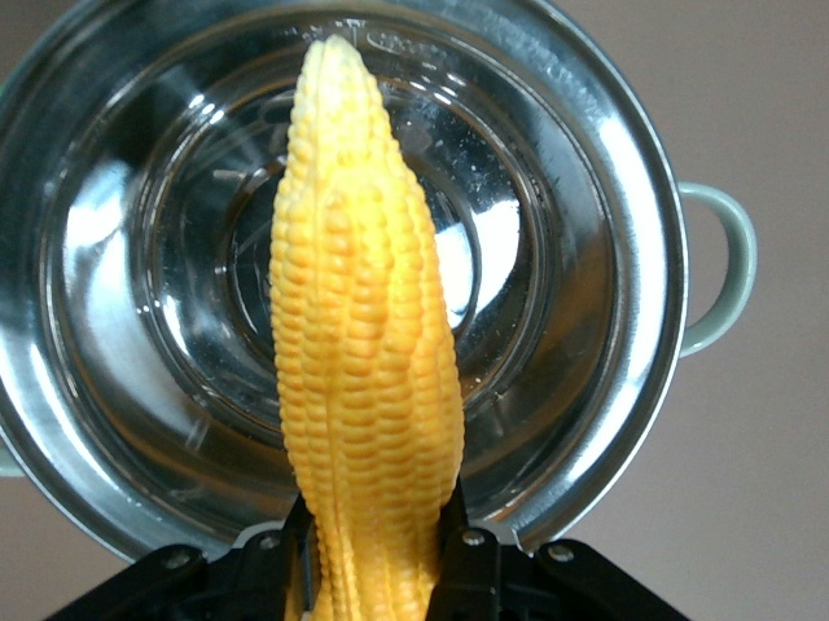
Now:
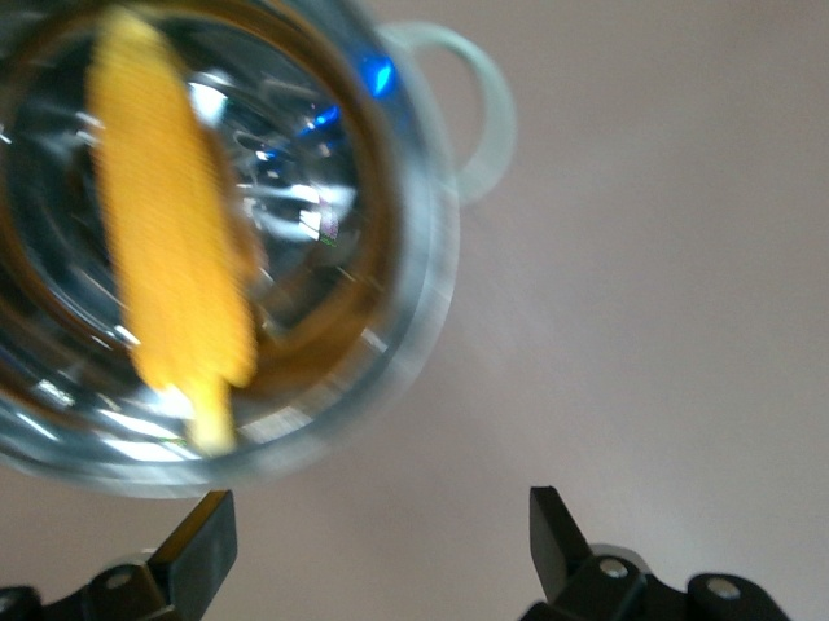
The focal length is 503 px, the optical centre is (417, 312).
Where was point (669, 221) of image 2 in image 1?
[798, 396]
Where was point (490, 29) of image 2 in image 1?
[690, 169]
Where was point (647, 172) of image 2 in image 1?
[793, 343]
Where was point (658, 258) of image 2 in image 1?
[776, 429]
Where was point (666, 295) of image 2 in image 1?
[772, 467]
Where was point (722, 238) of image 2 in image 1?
out of view
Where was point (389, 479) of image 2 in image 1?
hidden
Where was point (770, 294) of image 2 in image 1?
out of view
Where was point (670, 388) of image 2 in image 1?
[746, 561]
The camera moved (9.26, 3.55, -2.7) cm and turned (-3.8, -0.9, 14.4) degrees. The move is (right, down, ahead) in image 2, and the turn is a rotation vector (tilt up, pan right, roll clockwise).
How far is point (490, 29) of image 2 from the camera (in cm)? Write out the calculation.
Same point in image 1: (690, 169)
Lens distortion: small
With the camera's turn undone = (690, 169) rotated by (3.8, 0.9, -14.4) degrees = (657, 64)
Disparity in x = 657 - 490 = 167 px
Pixels from centre = 657 - 417 = 240 px
Depth = (focal length · move right - pixels from centre · move ahead) / disparity = (503 · 9.26 - 240 · (-2.7)) / 167 = (4657.78 - (-648)) / 167 = 5305.78 / 167 = 31.8 cm
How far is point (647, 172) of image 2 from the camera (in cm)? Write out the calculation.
Same point in image 1: (793, 343)
Lens distortion: small
With the camera's turn undone = (793, 343) rotated by (3.8, 0.9, -14.4) degrees = (799, 213)
Disparity in x = 799 - 647 = 152 px
Pixels from centre = 799 - 417 = 382 px
Depth = (focal length · move right - pixels from centre · move ahead) / disparity = (503 · 9.26 - 382 · (-2.7)) / 152 = (4657.78 - (-1031.4)) / 152 = 5689.18 / 152 = 37.4 cm
